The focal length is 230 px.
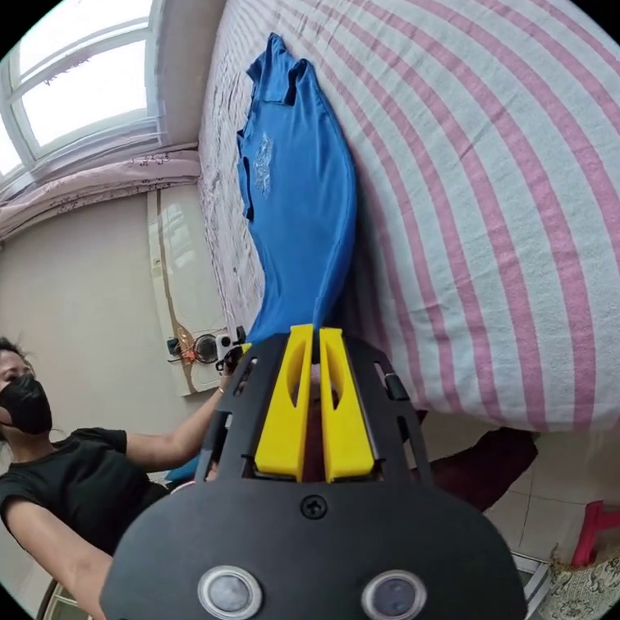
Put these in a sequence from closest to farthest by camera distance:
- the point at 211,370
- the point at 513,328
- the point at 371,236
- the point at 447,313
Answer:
1. the point at 513,328
2. the point at 447,313
3. the point at 371,236
4. the point at 211,370

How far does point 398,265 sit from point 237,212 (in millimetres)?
766

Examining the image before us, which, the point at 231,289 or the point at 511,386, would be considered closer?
the point at 511,386

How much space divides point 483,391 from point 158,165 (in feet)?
7.517

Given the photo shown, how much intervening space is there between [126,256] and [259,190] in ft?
5.953

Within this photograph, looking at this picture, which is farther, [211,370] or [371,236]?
[211,370]

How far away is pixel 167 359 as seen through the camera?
1539 millimetres

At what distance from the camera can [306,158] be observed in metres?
0.278

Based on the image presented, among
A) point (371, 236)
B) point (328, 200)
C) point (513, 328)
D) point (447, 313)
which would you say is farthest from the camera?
point (328, 200)

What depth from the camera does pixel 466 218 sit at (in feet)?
0.399

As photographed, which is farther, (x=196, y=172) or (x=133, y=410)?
(x=196, y=172)

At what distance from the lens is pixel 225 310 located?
1.649 metres

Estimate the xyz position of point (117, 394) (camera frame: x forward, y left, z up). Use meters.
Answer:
(1.338, 1.523, -0.623)

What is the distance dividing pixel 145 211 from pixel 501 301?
94.31 inches

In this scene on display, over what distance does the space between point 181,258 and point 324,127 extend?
182.9 centimetres

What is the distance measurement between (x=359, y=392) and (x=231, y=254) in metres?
1.117

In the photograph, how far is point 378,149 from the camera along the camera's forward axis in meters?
0.180

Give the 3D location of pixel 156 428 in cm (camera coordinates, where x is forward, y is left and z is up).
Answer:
(140.7, 121.8, -89.5)

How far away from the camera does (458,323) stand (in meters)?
0.142

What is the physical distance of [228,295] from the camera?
1431 millimetres

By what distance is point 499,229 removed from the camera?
102 mm

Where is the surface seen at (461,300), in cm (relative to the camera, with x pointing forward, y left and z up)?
(13.6, -10.3, 0.8)

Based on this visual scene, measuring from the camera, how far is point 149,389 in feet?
4.794
